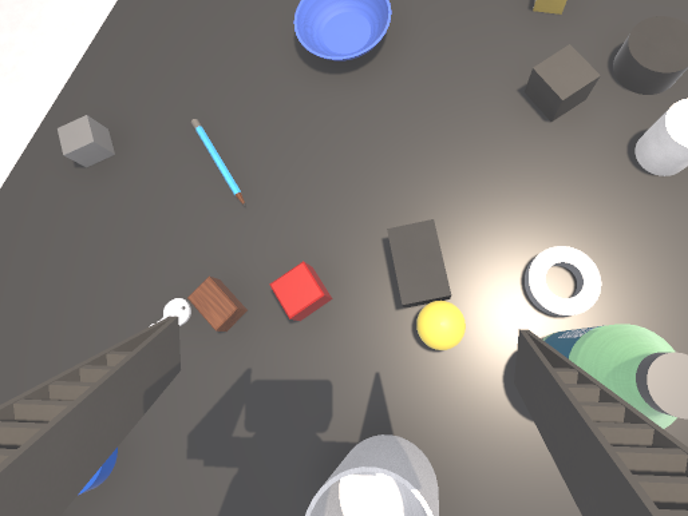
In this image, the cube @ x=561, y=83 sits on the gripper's right.
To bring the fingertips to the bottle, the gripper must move 0.140 m to the right, 0.059 m down and 0.096 m forward.
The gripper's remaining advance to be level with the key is 0.308 m.
